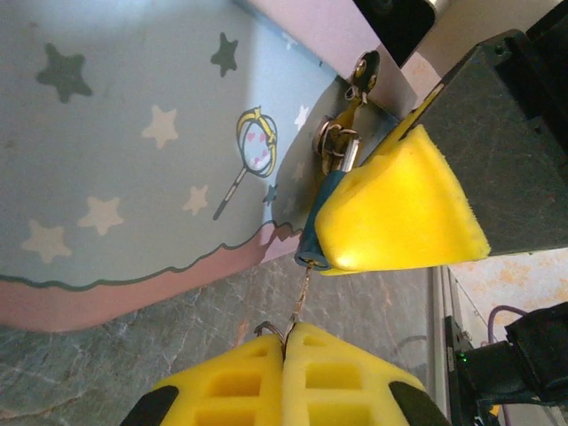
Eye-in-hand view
Tell me the distance between the camera and pixel (402, 389).
1: 6.1 cm
2: 11.7 cm
1
I need to know: is pixel (439, 167) over 20 cm from the camera?
1: No
2: Yes
1
Judging from the image, how far is pixel (401, 362) from pixel (402, 389)?
1: 30.0 cm
2: 45.3 cm
1
From this vantage point, how far off is pixel (401, 362)?
1: 32.5 cm
2: 121.9 cm
3: 16.8 cm
4: 62.9 cm
1
